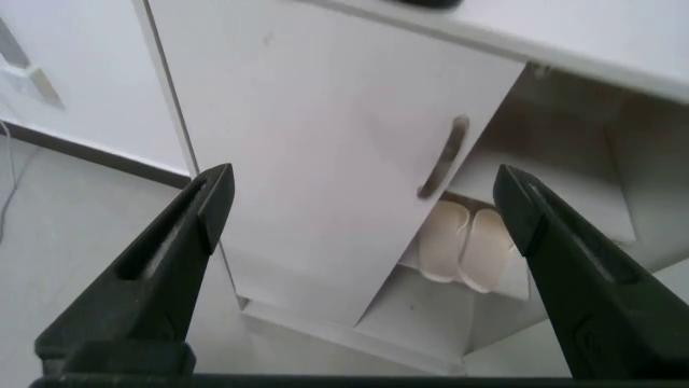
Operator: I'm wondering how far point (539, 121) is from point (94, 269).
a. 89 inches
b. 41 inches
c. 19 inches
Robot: b.
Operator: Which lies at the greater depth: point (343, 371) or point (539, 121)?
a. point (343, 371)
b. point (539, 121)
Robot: a.
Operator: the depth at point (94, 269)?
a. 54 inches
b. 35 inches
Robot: b.
